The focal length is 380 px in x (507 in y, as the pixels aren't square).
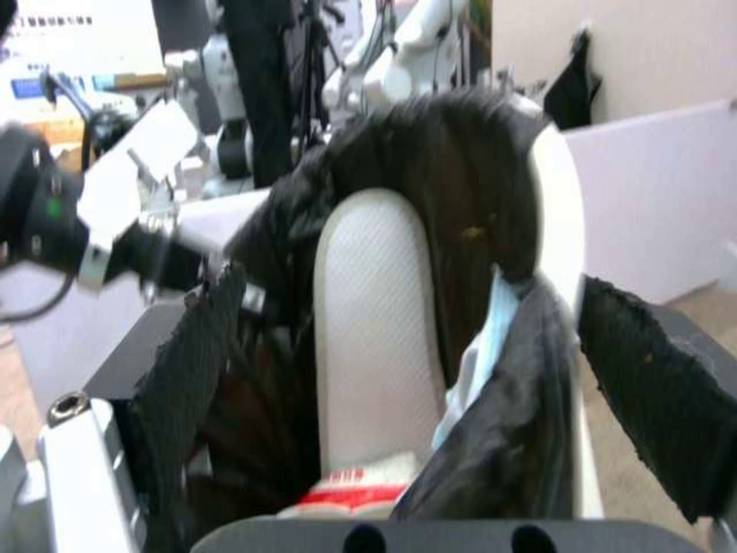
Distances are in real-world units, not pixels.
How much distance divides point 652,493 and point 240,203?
2.508 feet

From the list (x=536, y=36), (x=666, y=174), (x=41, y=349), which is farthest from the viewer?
(x=536, y=36)

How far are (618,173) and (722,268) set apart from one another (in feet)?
1.817

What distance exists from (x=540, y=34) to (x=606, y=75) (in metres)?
0.388

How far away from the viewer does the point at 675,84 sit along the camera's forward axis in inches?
49.91

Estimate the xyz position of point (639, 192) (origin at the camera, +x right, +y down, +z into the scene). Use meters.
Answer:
(0.682, -0.160, 0.932)

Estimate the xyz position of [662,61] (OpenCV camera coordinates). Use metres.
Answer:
(1.023, -0.565, 1.292)

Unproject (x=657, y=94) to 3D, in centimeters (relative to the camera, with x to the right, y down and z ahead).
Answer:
(103.0, -48.9, 132.1)

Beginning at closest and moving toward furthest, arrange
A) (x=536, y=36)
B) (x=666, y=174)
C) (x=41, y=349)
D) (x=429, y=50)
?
1. (x=41, y=349)
2. (x=666, y=174)
3. (x=429, y=50)
4. (x=536, y=36)

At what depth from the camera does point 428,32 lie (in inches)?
47.09

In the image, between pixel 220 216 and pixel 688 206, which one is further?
pixel 688 206

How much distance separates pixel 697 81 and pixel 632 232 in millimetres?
617

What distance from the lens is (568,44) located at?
162.0cm

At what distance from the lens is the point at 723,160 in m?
1.033

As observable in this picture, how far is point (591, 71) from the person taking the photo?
1.540m

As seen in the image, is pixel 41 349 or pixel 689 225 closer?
pixel 41 349

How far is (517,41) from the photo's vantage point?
6.199 feet

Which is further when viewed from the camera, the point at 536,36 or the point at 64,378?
the point at 536,36

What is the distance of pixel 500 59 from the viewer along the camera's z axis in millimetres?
2021

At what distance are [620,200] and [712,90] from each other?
617 mm

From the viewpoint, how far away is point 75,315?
1.859 ft

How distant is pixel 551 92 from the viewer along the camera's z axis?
1.665 metres

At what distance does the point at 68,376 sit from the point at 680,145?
137.5 centimetres
